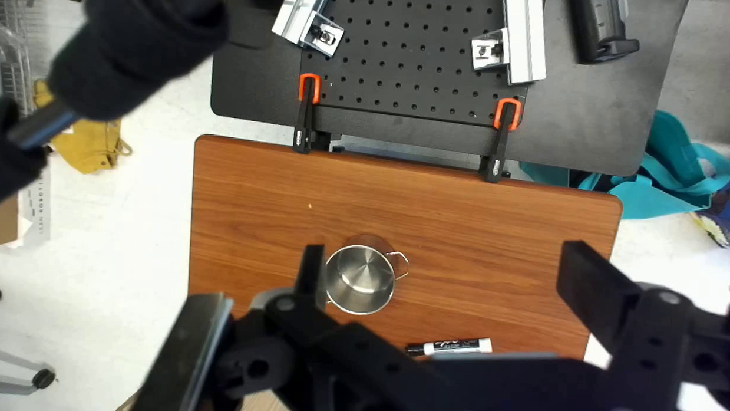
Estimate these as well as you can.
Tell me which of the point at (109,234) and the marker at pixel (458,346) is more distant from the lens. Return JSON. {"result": "point at (109,234)"}
